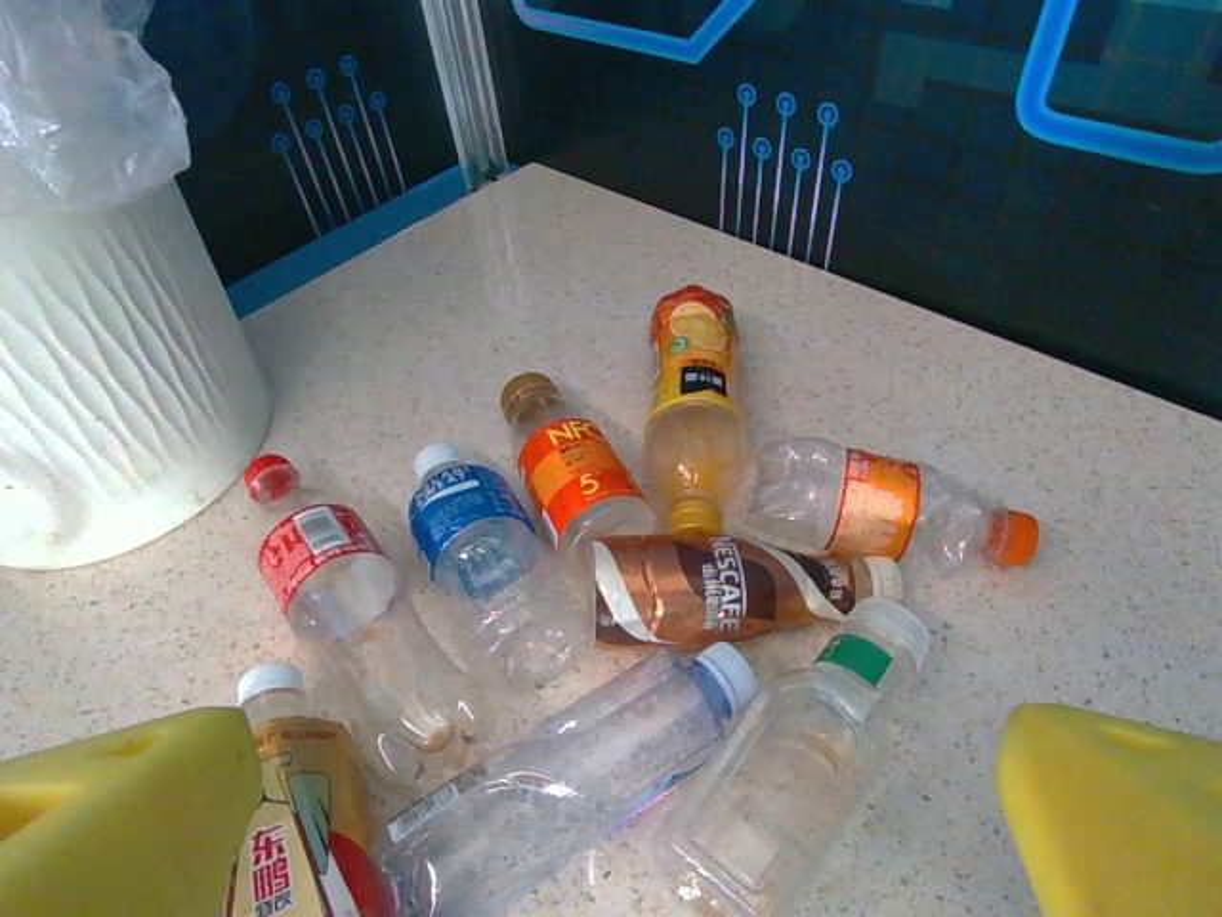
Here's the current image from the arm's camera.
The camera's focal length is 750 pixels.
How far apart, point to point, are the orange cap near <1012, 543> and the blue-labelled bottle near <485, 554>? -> 28.2 cm.
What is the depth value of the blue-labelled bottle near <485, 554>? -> 38.6 cm.
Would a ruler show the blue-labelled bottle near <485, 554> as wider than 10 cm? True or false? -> False.
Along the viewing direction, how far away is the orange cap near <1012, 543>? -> 40.2 cm.
